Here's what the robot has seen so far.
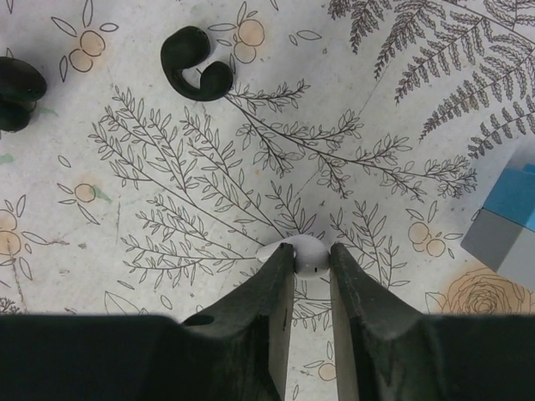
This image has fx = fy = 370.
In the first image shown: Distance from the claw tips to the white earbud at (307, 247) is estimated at 0.4 centimetres.
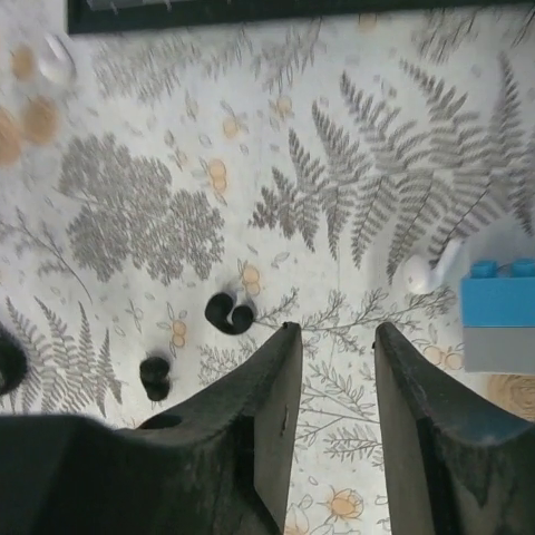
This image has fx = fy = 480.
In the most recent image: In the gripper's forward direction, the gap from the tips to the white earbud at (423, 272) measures 6.0 centimetres.
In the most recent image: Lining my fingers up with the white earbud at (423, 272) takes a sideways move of 3.9 centimetres to the right.
